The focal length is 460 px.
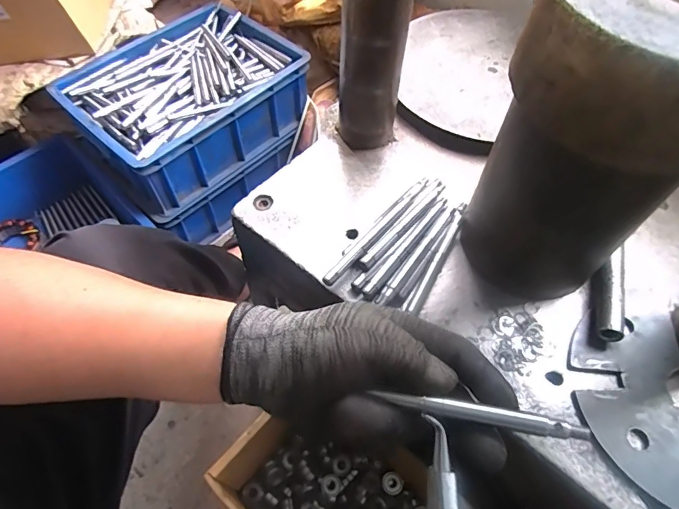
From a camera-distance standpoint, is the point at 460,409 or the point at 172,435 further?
the point at 172,435

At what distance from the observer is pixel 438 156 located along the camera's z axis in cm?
52.8

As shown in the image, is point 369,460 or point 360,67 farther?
point 369,460

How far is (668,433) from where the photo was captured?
1.189 feet

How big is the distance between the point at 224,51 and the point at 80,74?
28.1 centimetres

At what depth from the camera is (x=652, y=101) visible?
231 mm

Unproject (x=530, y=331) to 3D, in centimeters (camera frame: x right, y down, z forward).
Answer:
(17.1, 7.0, 41.0)

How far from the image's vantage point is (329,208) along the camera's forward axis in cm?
48.5

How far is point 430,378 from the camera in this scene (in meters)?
0.27

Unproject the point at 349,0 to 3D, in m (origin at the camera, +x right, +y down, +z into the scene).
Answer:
(0.009, -0.225, 0.404)

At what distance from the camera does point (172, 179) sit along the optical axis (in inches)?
32.58

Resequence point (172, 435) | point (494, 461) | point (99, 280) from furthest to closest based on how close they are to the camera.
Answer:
point (172, 435)
point (99, 280)
point (494, 461)

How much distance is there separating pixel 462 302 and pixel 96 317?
0.30 m

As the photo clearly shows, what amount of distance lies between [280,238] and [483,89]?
0.32m

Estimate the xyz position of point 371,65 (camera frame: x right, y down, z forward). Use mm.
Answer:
(31, -184, 444)

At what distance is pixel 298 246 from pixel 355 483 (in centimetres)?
43.5

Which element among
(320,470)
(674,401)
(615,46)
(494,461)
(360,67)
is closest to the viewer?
(615,46)

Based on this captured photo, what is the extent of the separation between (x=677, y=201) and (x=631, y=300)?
0.17 meters

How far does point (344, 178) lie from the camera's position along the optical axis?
20.05 inches

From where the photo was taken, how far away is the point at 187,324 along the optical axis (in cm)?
29.6

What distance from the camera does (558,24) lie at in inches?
9.87

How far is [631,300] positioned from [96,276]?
0.46 metres
